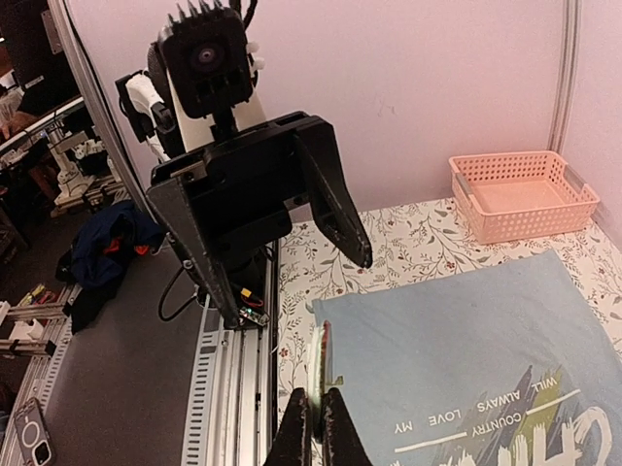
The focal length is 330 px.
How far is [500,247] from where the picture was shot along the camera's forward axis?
1.857 ft

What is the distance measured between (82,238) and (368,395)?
0.699m

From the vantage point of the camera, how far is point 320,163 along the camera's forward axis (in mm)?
158

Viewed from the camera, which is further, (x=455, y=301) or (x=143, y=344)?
(x=143, y=344)

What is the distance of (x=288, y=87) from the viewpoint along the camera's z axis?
0.595 m

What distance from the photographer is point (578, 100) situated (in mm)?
542

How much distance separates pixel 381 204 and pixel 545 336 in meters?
0.475

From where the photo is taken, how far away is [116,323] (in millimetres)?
585

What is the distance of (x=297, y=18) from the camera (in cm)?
50.9

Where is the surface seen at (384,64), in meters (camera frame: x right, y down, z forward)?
(0.138, -0.319, 0.569)

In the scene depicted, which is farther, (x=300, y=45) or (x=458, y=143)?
(x=458, y=143)

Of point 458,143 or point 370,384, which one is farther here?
point 458,143

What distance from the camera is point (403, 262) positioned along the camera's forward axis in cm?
58.7

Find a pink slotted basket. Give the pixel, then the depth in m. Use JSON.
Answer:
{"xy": [505, 223], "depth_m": 0.537}

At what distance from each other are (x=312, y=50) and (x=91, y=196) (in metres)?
1.005

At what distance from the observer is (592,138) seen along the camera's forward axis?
0.530 meters

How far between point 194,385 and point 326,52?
61.7 centimetres

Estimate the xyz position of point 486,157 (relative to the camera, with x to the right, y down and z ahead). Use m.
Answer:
(0.391, -0.165, 0.663)
